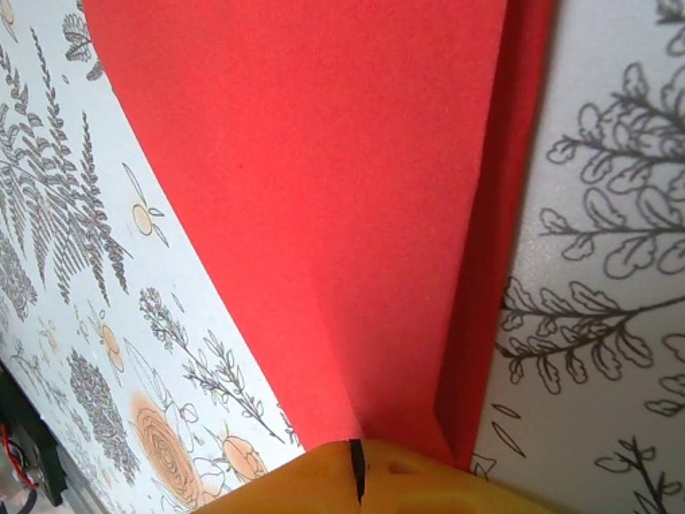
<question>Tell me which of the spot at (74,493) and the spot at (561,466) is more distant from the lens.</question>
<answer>the spot at (74,493)</answer>
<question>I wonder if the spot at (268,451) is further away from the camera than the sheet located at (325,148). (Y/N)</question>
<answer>Y</answer>
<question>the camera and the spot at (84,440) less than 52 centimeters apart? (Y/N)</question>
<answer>Y</answer>
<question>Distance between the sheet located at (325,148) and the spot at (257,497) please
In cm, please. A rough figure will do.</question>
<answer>5 centimeters</answer>
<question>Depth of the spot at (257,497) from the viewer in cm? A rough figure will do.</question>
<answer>7 centimeters</answer>
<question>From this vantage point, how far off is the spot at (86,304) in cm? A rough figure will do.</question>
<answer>18 centimeters</answer>
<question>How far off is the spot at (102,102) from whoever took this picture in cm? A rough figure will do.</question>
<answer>12 centimeters</answer>
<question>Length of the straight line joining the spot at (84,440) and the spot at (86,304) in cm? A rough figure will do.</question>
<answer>12 centimeters</answer>
